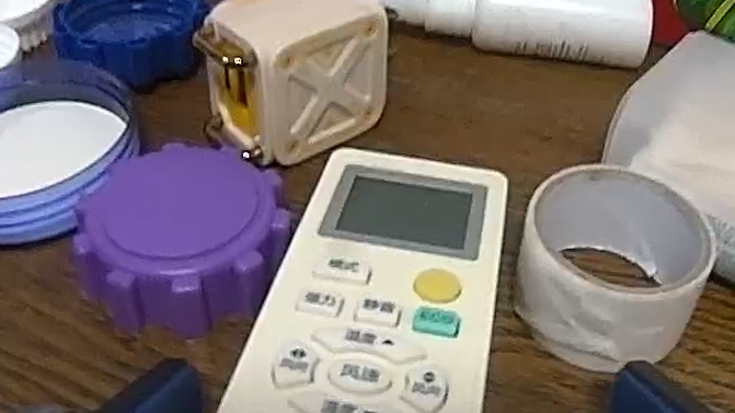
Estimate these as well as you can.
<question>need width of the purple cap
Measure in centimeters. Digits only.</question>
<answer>5.0</answer>
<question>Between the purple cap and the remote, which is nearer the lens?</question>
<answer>remote</answer>
